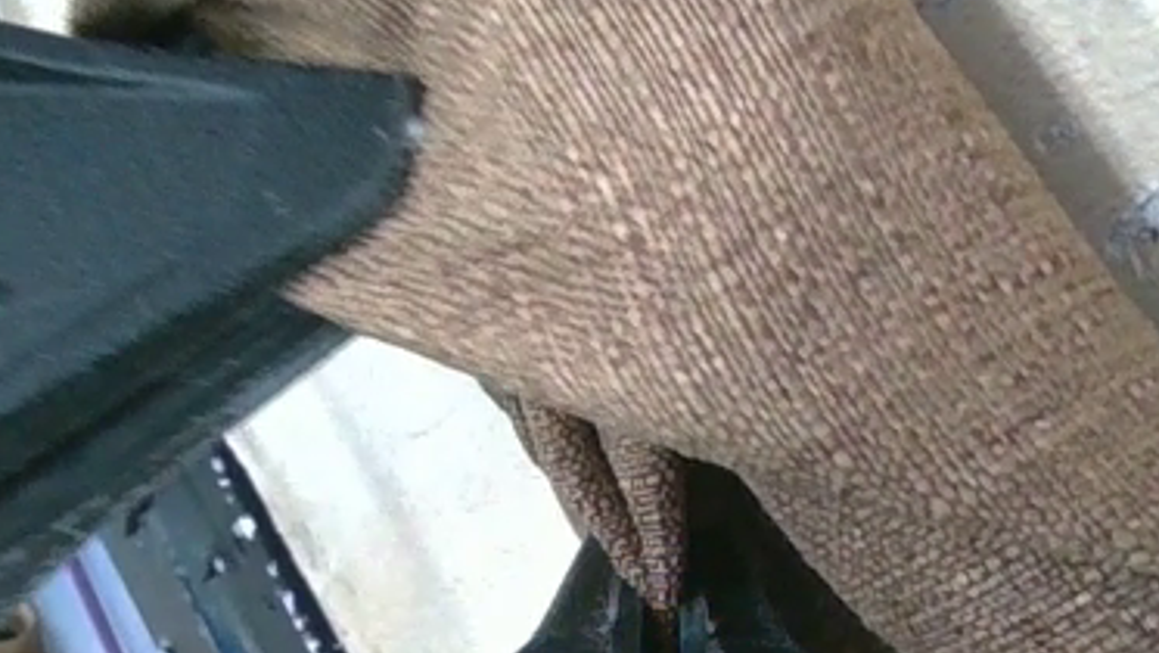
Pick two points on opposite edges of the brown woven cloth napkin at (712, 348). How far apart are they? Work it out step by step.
Physical span ~ 4.9 cm
Opposite edges: (556, 477), (991, 121)
Apparent span = sqrt((991 - 556)**2 + (477 - 121)**2) = 562 px
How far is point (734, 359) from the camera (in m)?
0.10
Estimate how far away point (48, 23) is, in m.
0.33
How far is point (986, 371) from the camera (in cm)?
9.9
